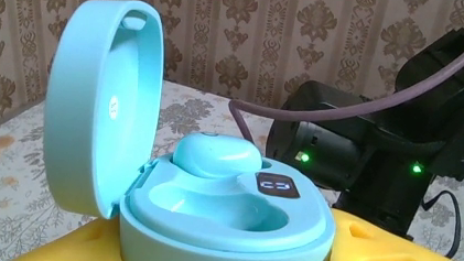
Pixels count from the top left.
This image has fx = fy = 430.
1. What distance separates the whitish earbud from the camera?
96 mm
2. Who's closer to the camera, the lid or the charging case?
The charging case
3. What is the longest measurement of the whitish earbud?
20 mm
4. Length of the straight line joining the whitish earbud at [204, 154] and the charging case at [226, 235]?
29 mm
